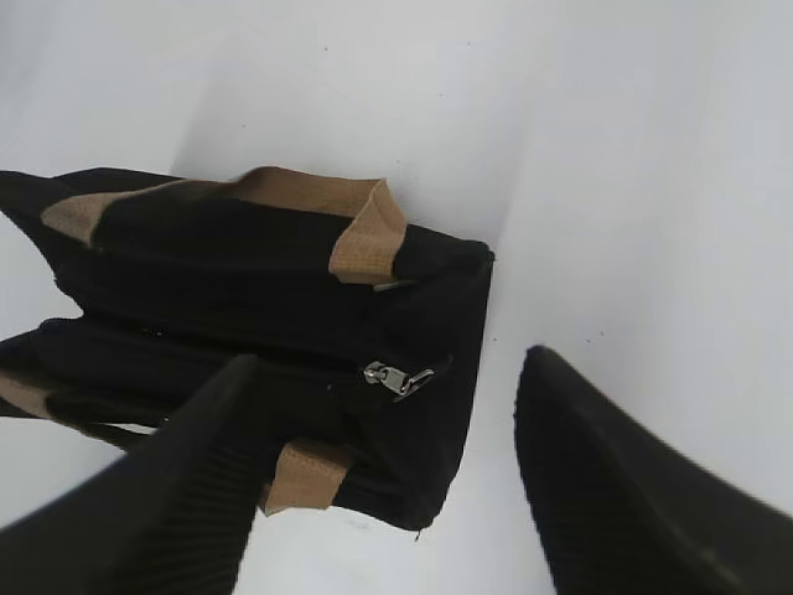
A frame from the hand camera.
Measured sideways from the fingers, the position of the bag located at [301, 272] is 1.4 in to the left.
Counting only the direction the gripper points, the bag located at [301, 272] is ahead of the jaw tips by 4.9 in.
